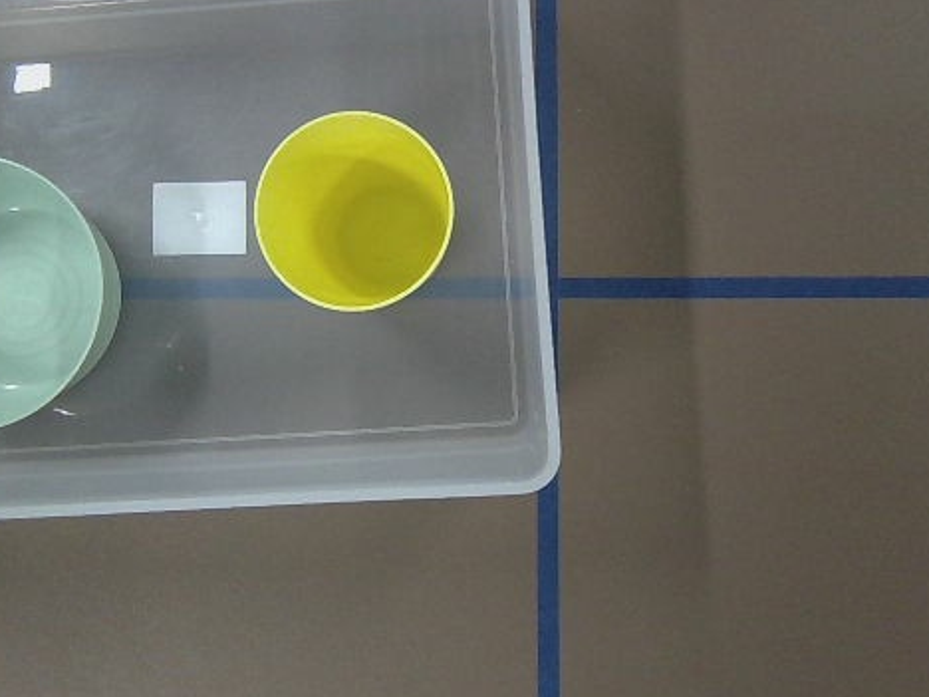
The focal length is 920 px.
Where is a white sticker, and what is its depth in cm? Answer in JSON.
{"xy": [197, 219], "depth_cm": 43.9}
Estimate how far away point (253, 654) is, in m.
0.427
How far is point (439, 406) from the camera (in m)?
0.429
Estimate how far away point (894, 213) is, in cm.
42.2
